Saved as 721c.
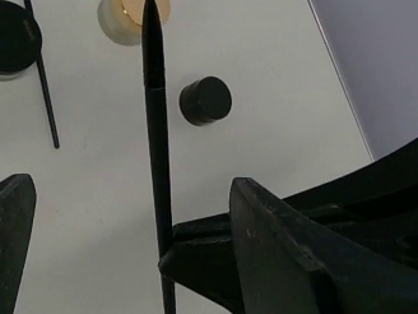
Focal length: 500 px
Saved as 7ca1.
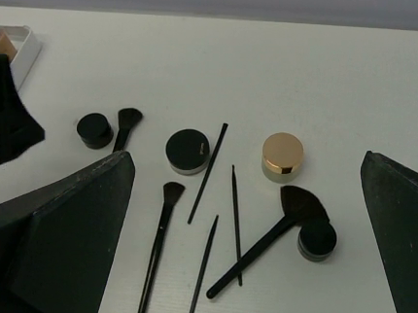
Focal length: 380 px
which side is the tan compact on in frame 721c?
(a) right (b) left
(b)

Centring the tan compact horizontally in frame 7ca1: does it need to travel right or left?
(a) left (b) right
(a)

